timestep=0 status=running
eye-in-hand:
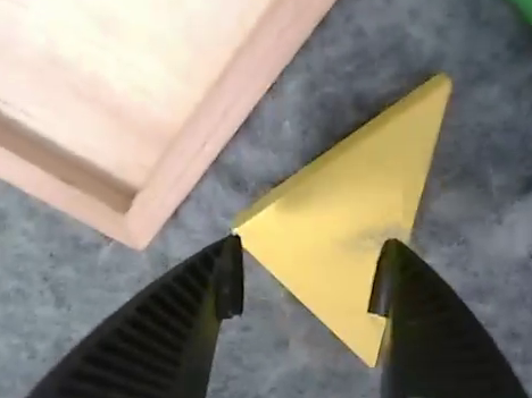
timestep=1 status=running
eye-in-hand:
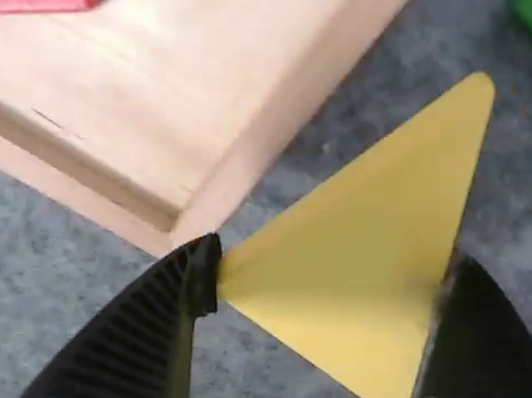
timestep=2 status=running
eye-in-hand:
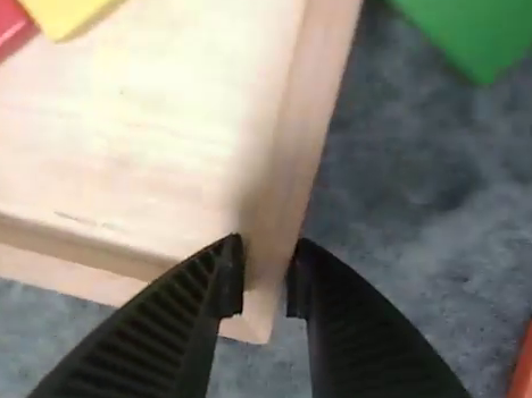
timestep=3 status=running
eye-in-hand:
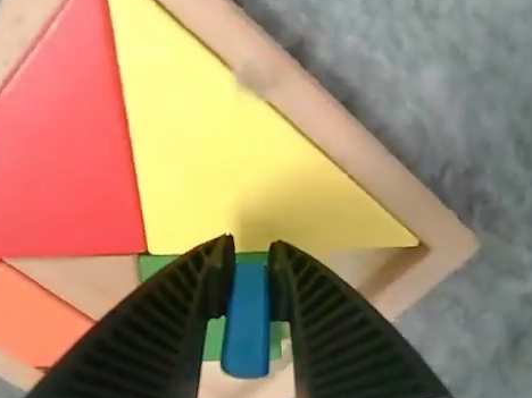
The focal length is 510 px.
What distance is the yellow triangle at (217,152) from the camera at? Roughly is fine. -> 122 mm
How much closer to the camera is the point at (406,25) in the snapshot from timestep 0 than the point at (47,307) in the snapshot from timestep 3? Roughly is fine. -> 24 mm
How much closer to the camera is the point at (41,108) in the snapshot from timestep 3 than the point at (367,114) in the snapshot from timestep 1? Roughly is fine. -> 22 mm
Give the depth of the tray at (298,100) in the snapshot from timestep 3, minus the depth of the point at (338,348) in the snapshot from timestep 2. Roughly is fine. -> 24 mm
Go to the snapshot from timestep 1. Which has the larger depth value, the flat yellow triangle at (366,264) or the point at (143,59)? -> The point at (143,59)
